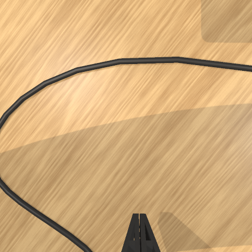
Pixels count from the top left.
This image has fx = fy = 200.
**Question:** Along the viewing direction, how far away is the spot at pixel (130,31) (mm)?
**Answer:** about 154 millimeters

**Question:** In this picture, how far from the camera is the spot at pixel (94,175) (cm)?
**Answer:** about 15.9 centimeters

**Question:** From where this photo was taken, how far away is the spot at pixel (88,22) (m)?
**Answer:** about 0.158 meters

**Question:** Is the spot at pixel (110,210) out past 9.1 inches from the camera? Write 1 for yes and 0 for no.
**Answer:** 0

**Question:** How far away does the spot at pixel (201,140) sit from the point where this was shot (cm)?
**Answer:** about 14.9 centimeters

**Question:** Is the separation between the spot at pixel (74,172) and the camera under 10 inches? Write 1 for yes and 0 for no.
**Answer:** 1

